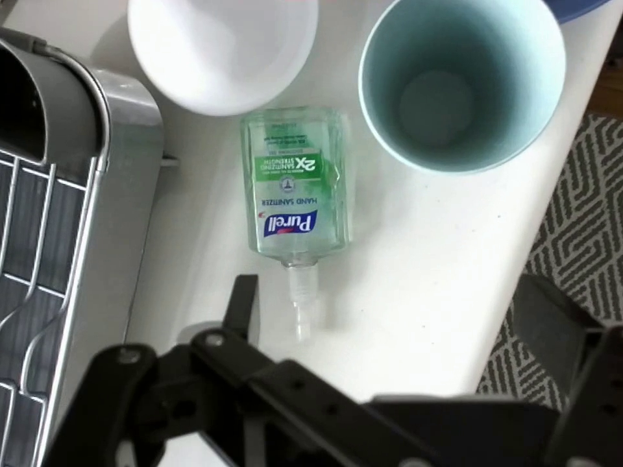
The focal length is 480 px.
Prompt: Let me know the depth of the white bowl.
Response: 0.358 m.

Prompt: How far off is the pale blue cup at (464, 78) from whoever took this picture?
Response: 0.329 m.

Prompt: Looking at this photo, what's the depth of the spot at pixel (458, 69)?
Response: 0.322 m.

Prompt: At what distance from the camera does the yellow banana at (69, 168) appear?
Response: No yellow banana visible.

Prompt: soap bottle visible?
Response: Yes.

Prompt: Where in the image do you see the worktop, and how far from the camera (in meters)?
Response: (418, 279), 0.357 m

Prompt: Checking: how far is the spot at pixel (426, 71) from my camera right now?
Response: 0.333 m.

